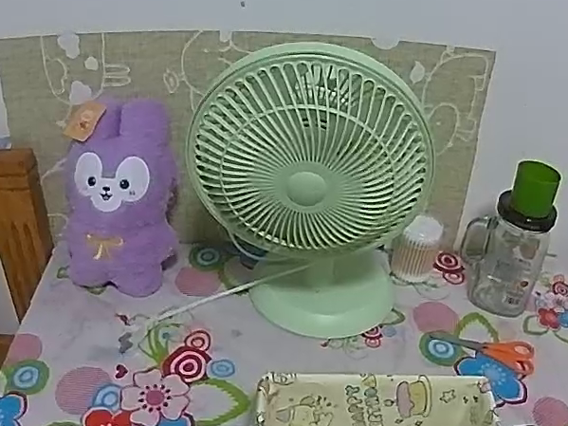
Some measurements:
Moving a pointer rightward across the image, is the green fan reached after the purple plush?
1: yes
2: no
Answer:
1
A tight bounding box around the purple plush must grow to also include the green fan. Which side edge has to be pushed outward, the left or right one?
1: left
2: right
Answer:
2
